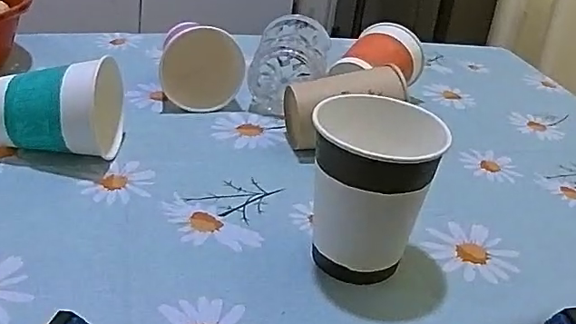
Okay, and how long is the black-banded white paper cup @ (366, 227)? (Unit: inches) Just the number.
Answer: 4.3
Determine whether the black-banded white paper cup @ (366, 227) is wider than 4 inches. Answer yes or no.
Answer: No
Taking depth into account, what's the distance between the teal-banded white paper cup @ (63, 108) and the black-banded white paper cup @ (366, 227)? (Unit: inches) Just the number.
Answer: 8.6
